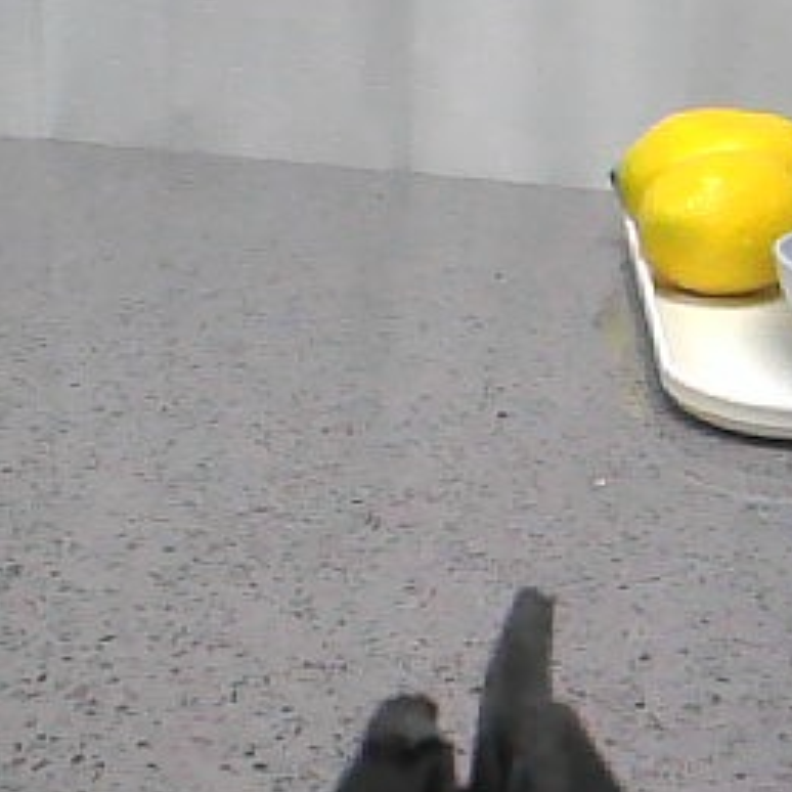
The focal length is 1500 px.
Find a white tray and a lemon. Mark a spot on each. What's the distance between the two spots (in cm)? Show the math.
White tray: pixel (744, 363), depth ≈ 52.5 cm
Lemon: pixel (716, 210), depth ≈ 56.8 cm
Gap in the image plane ≈ 6.1 cm
Depth gap = 56.8 - 52.5 = 4.3 cm
Straight-line distance = √(gap in the image plane² + depth gap²) = √(6.1² + 4.3²) = 7.5 cm
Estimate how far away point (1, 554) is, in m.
0.35
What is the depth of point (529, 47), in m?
0.76
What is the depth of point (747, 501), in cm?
40.9
